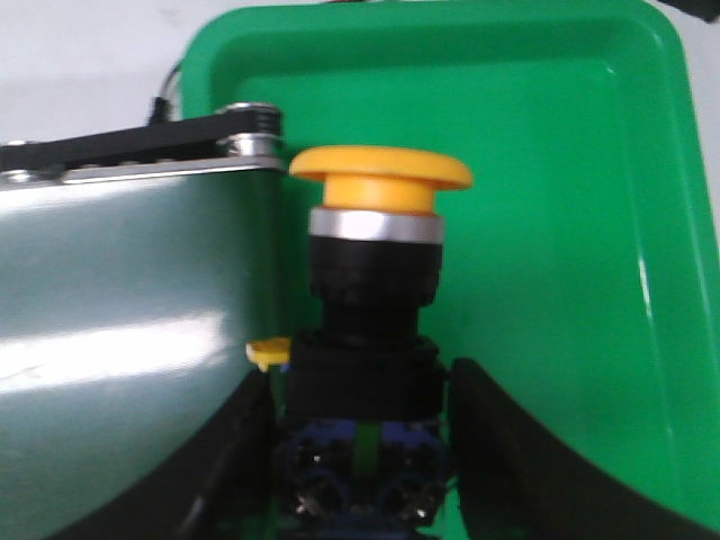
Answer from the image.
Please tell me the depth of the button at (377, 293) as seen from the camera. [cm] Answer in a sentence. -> In this image, the depth of the button at (377, 293) is roughly 10.1 cm.
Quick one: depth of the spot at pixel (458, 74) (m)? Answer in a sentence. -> From where the picture was taken, the spot at pixel (458, 74) is about 0.309 m away.
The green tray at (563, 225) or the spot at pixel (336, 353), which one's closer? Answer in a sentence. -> Looking at the spot at pixel (336, 353) and the green tray at (563, 225), the camera sits closer to the spot at pixel (336, 353).
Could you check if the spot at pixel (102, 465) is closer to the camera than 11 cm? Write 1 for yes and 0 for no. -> 0
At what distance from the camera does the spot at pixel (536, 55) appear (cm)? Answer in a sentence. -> In camera coordinates, the spot at pixel (536, 55) has a depth of 31.1 cm.
